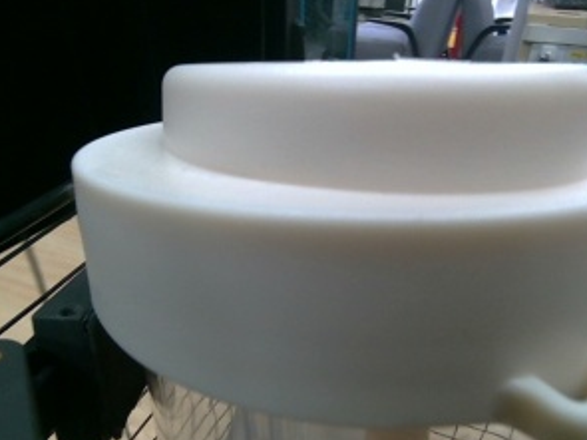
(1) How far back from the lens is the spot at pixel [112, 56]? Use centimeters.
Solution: 118.8
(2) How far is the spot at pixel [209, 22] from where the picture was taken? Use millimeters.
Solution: 1153
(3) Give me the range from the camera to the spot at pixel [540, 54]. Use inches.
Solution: 45.3
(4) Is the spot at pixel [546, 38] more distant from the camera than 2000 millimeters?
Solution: no
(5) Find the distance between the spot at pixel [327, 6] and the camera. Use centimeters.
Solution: 144.4
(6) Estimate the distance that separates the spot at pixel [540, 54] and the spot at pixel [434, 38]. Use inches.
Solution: 84.6
